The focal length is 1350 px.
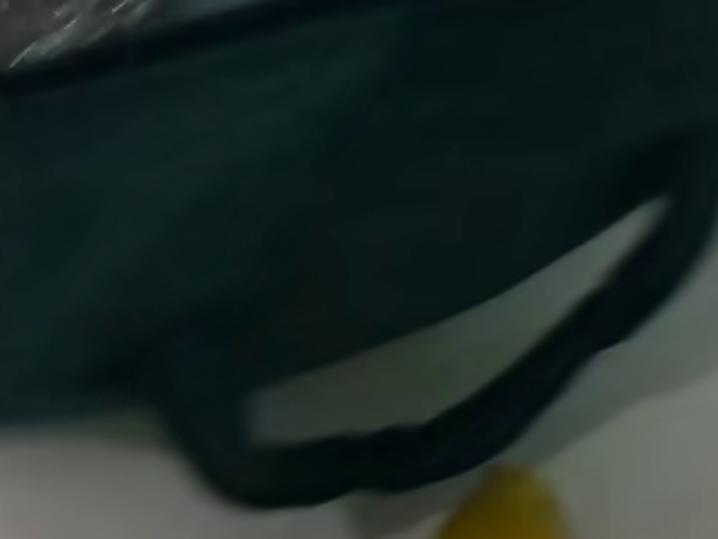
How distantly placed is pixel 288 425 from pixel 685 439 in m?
0.101

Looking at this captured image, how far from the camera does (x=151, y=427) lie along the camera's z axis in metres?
0.353

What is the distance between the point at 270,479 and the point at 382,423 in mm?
81

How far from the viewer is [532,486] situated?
0.322 m

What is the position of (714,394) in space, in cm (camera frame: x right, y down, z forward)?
(9.1, 3.2, 34.3)

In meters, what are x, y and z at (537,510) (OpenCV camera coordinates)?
(0.042, 0.057, 0.316)

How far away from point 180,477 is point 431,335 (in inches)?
2.93

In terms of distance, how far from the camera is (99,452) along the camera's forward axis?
0.350 m

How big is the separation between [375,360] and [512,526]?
0.066 metres

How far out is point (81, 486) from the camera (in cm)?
34.5

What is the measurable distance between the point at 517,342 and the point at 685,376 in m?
0.045

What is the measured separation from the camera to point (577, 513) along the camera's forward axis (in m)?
0.328

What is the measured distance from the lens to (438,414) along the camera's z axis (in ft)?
1.145

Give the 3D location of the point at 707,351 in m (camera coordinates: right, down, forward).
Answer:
(0.091, 0.021, 0.350)

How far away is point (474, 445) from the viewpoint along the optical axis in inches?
12.48

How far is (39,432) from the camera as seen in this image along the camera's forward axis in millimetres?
354

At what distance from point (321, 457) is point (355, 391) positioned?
0.203 feet

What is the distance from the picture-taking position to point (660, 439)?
33.7 centimetres
